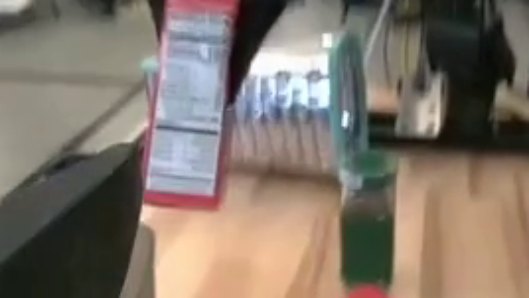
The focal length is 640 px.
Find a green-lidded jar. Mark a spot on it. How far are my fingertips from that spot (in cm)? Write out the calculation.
Where the fingertips would meet: pixel (351, 173), depth ~ 11.0 cm
Green-lidded jar: pixel (368, 170), depth ~ 50.8 cm
Ahead = object depth - fingertip depth = 50.8 - 11.0 = 39.8 cm
Right of the fingertips ~ 5.0 cm
Down from the fingertips ~ 6.7 cm
Straight-line distance = sqrt(ahead**2 + right**2 + down**2) = sqrt(39.8**2 + 5.0**2 + 6.7**2) = 40.7 cm
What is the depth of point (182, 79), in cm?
33.2
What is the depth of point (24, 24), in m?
3.194
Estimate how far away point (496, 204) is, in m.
0.592
